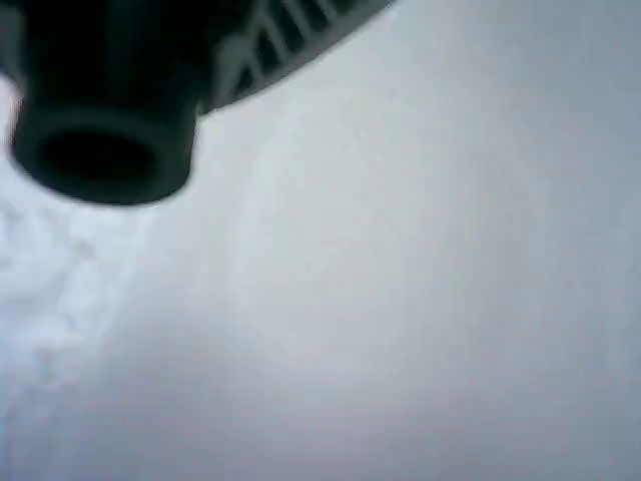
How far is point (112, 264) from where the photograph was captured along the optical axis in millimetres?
196

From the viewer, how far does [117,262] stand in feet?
0.64

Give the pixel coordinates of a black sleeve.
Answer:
[101,131]

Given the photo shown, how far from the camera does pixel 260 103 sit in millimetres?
170

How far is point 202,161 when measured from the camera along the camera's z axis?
0.18 meters

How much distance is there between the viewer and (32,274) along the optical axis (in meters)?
0.20
